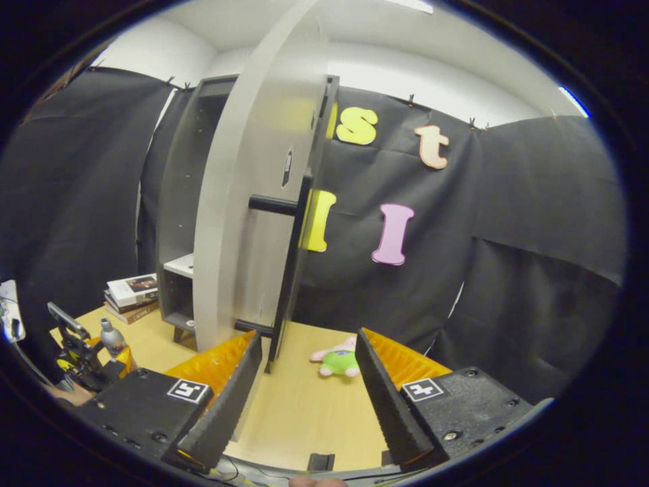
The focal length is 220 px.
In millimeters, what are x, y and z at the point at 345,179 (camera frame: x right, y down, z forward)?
(91, -307, 881)

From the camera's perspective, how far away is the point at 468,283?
803 millimetres

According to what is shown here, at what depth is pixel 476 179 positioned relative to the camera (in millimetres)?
788

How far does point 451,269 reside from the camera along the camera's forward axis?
85.8cm

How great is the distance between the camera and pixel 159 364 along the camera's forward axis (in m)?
0.367

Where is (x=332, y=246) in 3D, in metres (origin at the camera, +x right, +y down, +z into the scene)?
(0.037, 0.015, 0.921)

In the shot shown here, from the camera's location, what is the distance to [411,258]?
2.900ft

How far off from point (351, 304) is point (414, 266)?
33.7 cm

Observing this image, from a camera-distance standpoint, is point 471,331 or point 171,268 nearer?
point 171,268

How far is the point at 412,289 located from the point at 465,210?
47.1 cm

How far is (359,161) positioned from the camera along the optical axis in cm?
86.3

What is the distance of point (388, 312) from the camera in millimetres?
933

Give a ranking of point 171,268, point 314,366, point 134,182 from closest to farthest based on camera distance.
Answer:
1. point 171,268
2. point 314,366
3. point 134,182

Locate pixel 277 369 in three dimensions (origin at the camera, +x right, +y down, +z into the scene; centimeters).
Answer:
(-13.4, 43.6, 54.5)

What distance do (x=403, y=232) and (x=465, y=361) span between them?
710 millimetres

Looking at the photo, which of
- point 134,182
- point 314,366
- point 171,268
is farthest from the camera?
point 134,182

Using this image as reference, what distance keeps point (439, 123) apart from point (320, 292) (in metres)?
1.090

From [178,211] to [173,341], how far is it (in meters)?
0.455

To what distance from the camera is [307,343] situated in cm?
71.9

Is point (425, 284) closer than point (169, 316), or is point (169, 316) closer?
point (169, 316)

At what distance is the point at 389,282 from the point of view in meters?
0.912

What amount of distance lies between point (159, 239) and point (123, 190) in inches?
29.82

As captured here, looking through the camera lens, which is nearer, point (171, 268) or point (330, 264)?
point (171, 268)
